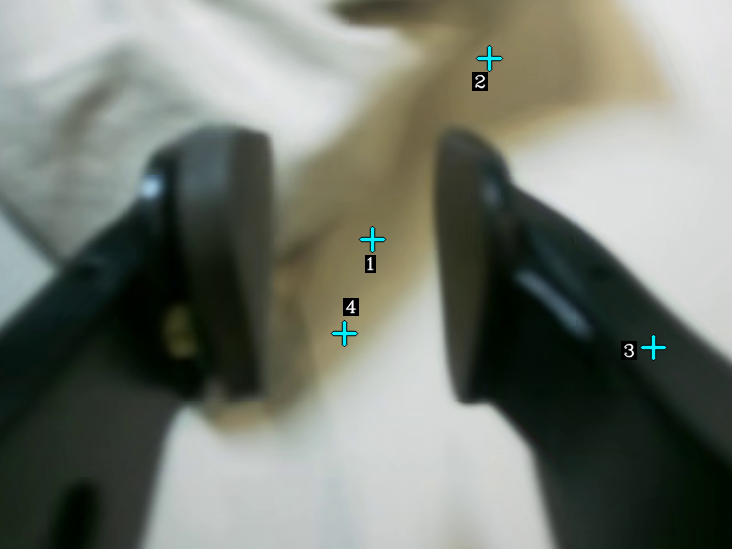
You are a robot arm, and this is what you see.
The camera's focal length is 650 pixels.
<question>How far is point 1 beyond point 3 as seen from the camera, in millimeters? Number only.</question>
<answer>148</answer>
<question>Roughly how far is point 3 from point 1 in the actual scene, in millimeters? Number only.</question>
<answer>152</answer>
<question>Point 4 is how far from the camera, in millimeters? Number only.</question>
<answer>216</answer>
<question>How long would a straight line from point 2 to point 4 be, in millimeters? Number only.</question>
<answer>102</answer>
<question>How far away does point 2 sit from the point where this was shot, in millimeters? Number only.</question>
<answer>208</answer>
